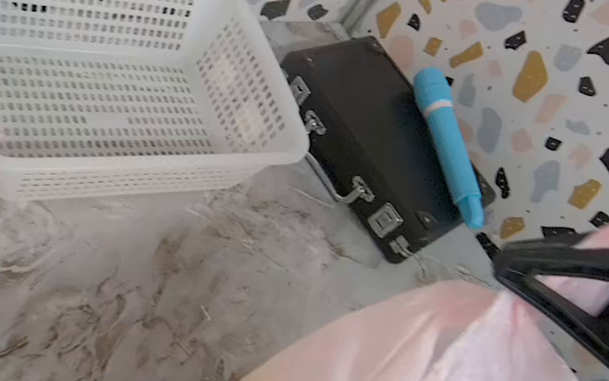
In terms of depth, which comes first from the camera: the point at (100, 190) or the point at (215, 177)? point at (100, 190)
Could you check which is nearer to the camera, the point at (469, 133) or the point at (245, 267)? point at (245, 267)
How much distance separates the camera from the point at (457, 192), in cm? 72.8
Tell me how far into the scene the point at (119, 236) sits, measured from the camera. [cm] 49.2
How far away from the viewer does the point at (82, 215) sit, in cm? 48.0
